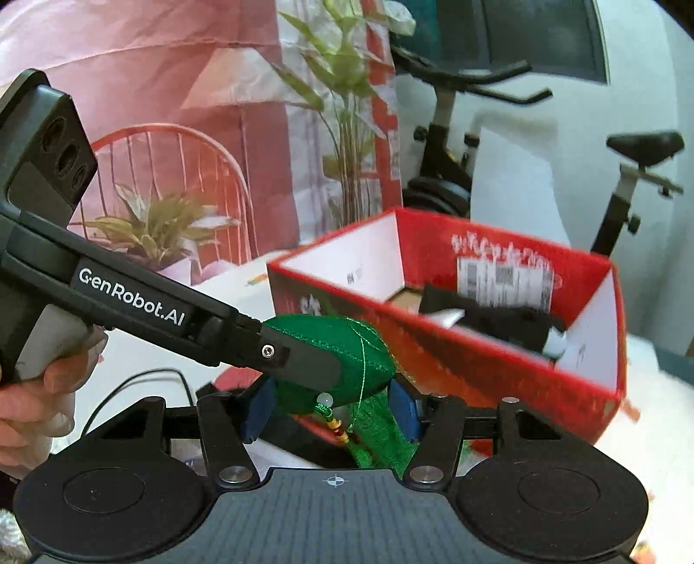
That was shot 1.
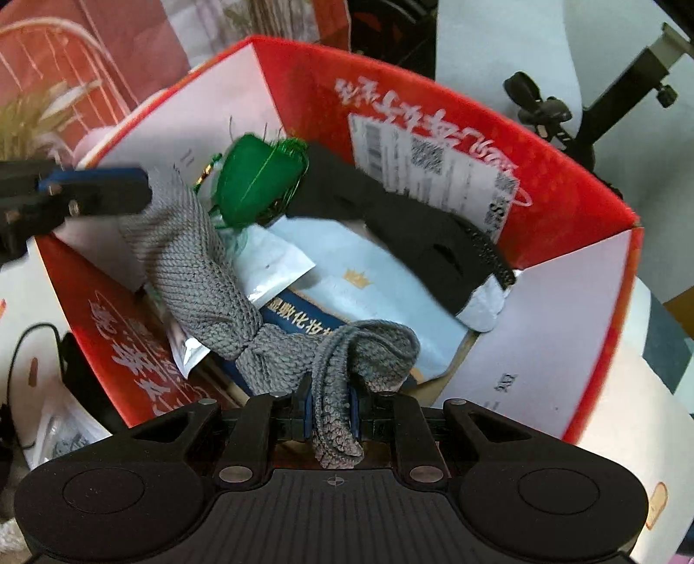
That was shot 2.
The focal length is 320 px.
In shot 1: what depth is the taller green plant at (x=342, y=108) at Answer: About 27 in.
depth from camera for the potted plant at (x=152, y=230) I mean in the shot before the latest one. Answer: About 19 in.
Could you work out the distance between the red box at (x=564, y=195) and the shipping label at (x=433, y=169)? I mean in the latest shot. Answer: About 4 in.
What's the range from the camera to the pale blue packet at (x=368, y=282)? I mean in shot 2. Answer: About 9 in.
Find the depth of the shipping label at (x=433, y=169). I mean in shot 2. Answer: About 8 in.
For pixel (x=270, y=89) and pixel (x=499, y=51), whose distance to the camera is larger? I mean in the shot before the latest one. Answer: Pixel (x=499, y=51).
